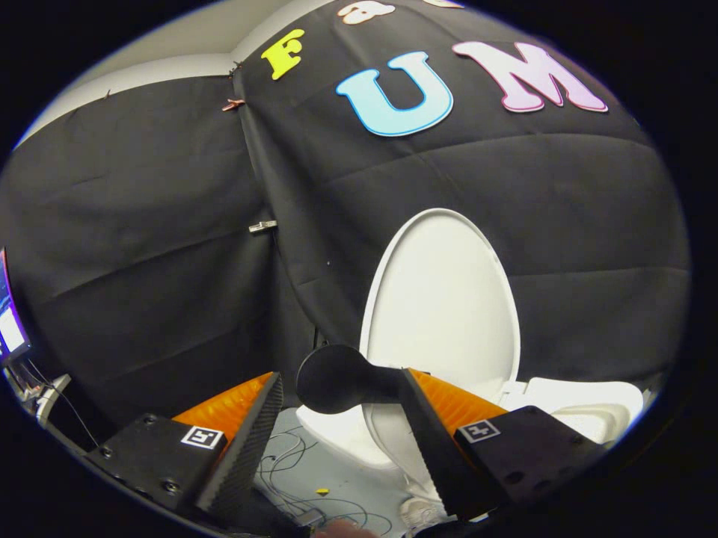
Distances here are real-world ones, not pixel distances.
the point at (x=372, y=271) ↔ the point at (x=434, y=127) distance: 65 cm
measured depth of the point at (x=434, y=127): 56 cm
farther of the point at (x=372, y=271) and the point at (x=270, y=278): the point at (x=270, y=278)
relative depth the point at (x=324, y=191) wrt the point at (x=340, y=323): -33 cm
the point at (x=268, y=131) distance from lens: 95 cm
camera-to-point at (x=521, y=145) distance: 44 cm
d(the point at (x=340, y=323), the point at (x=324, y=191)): 77 cm
